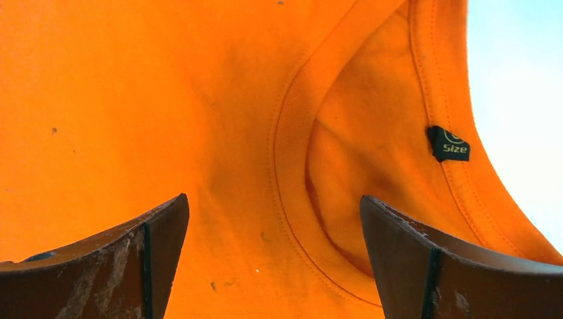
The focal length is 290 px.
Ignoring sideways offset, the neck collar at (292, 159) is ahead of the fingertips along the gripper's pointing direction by 0.8 in.
